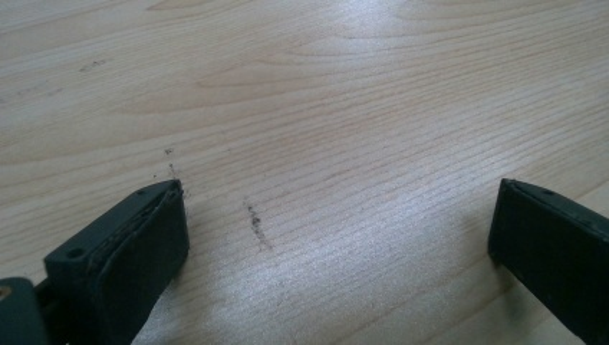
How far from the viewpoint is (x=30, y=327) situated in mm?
44

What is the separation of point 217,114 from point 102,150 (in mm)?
44

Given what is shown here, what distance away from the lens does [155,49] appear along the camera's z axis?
13.6cm

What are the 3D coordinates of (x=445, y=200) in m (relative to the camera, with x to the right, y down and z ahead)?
(0.048, 0.009, 0.106)

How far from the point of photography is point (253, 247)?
100 millimetres

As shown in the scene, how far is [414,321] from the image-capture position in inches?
3.56

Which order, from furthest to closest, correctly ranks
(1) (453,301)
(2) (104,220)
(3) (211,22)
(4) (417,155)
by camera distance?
(3) (211,22) > (4) (417,155) > (1) (453,301) > (2) (104,220)

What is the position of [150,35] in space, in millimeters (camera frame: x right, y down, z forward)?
(-70, -62, 140)

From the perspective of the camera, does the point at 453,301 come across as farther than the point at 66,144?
No

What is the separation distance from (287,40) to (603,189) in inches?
5.22

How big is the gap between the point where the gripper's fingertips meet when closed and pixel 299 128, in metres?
0.027

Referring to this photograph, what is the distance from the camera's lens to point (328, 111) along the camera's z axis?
12.2cm

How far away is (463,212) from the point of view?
0.105 meters

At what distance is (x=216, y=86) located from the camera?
127mm

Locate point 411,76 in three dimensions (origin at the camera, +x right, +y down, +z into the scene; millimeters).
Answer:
(45, -40, 130)

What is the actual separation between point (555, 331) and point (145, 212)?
105 mm

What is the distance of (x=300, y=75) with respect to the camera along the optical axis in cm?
13.0

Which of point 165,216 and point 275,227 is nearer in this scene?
point 165,216

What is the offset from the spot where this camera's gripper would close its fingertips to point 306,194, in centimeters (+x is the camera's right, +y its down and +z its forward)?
(-0.9, 0.0, -0.6)

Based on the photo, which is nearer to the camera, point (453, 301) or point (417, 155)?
point (453, 301)

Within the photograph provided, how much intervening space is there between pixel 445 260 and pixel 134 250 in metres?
0.087

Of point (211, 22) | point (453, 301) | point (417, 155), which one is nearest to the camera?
point (453, 301)

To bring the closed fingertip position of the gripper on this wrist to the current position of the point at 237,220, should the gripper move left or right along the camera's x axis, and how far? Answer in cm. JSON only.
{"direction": "left", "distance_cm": 3.2}

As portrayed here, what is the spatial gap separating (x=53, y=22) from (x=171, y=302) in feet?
0.463

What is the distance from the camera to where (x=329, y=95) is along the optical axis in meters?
0.125

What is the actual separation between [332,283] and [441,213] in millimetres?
44

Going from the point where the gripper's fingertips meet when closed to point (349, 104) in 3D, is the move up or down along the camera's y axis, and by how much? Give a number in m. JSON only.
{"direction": "up", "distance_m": 0.035}
